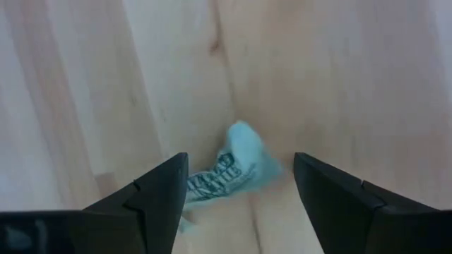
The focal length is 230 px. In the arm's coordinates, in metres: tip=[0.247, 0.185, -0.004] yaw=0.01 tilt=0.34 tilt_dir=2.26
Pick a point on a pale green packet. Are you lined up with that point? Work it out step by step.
Pale green packet: pixel (245, 168)
Going straight down, the gripper lands at: (246, 164)
Gap right in the image ≈ 0.000 m
Gap up in the image ≈ -0.001 m
Image right, in the arm's axes = (cos(yaw), sin(yaw)) = (cos(0.01), sin(0.01)) = (1.000, 0.010)
Image up, in the arm's axes = (-sin(yaw), cos(yaw)) = (-0.010, 1.000)
Move = gap right · image right + gap up · image up = 0.000 · (1.000, 0.010) + (-0.001) · (-0.010, 1.000) = (0.000, -0.001) m
Target = tip + move = (0.247, 0.185) + (0.000, -0.001) = (0.247, 0.184) m
Length of the move = √(0.000² + (-0.001)²) = 0.001 m
Lined up (within 0.02 m)? 0.001 < 0.02, so yes
